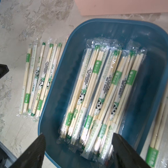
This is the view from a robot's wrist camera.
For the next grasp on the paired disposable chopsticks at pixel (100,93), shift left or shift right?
right
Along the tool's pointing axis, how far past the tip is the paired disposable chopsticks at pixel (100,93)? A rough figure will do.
0.12 metres
